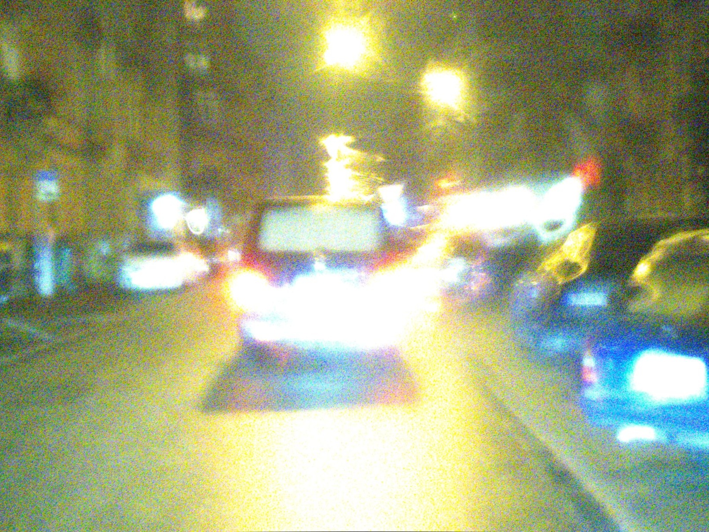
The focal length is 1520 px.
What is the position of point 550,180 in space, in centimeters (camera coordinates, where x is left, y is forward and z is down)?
(-820, 6347, -355)

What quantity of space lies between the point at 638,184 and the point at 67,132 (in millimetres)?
23578

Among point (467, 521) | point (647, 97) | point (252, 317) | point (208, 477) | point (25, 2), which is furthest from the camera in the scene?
point (647, 97)

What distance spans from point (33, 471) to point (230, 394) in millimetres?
4782

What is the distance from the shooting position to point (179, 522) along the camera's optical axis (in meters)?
8.00

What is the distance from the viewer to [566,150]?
53018 mm

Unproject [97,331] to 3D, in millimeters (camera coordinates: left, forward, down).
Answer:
(4006, 23695, 1020)

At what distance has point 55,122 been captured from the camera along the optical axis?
119ft

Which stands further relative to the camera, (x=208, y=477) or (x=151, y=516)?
(x=208, y=477)

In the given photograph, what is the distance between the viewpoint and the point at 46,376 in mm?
16095

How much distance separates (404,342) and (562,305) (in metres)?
2.93

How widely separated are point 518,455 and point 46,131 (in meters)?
27.2

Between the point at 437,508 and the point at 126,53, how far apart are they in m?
48.2

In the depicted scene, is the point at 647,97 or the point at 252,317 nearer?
the point at 252,317

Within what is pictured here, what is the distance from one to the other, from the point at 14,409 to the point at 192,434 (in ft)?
7.01

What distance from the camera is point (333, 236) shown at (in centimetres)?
1685

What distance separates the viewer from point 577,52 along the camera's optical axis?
5112cm

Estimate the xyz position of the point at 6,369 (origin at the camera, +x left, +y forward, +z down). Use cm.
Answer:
(389, 1700, 116)

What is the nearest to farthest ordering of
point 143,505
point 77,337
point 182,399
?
1. point 143,505
2. point 182,399
3. point 77,337

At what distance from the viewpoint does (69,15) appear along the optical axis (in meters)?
38.4

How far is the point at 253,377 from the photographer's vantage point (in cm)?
1600

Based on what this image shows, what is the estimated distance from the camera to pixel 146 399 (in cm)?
1391

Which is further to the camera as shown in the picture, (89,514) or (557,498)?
(557,498)
